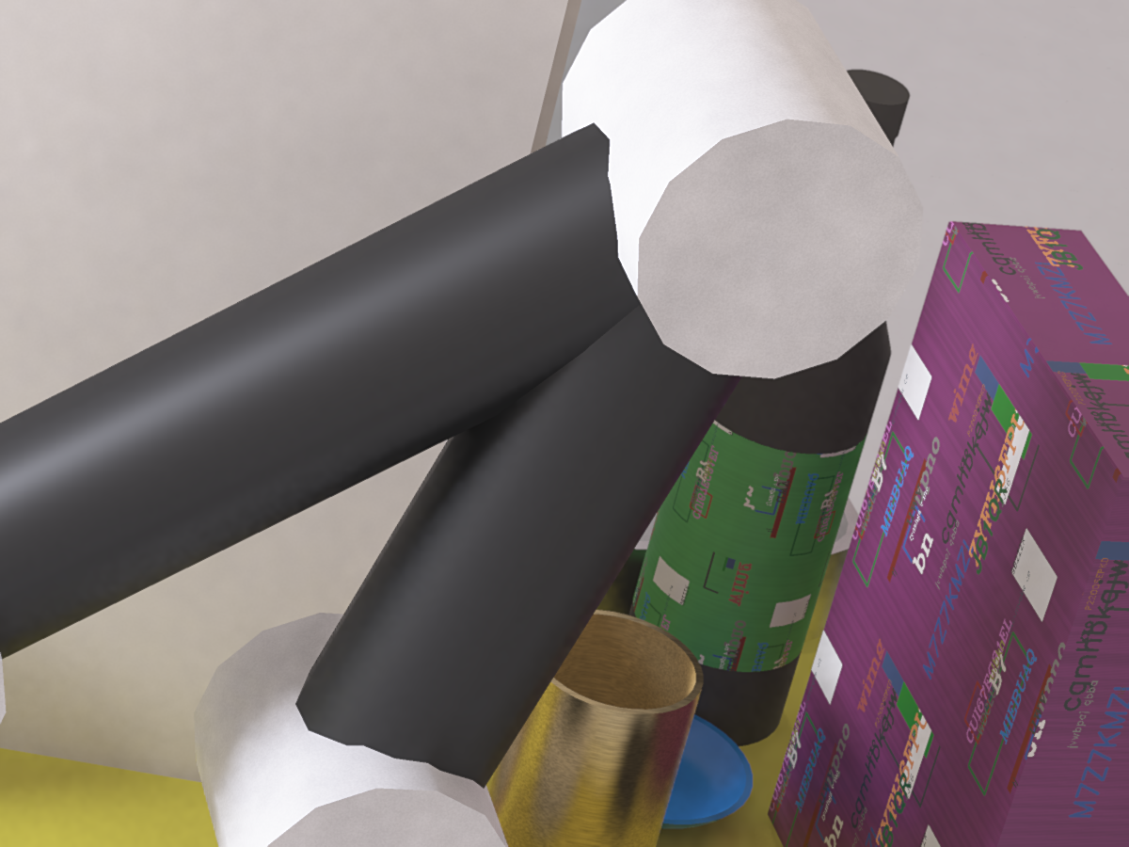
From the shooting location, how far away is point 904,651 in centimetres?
165.1

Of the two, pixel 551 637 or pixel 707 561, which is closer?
pixel 551 637

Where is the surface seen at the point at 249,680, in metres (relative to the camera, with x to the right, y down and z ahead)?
(-0.114, 0.093, 1.525)

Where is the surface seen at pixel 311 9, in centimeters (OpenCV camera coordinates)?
(-9.2, -15.0, 153.1)

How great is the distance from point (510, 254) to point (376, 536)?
27.4cm

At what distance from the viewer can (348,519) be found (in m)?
1.64

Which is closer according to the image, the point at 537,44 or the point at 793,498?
the point at 537,44

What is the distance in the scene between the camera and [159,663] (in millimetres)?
1674

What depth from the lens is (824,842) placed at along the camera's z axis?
1.72 m

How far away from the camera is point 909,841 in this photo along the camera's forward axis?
163.8 centimetres

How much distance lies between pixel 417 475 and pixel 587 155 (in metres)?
0.27

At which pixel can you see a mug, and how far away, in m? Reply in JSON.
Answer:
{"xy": [601, 741], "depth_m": 1.622}

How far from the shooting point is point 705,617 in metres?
1.78

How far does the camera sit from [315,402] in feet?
4.64

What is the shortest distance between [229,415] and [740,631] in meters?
0.41

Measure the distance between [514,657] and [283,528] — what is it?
0.690 feet

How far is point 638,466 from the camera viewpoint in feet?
4.68

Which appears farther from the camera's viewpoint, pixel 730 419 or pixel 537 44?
pixel 730 419
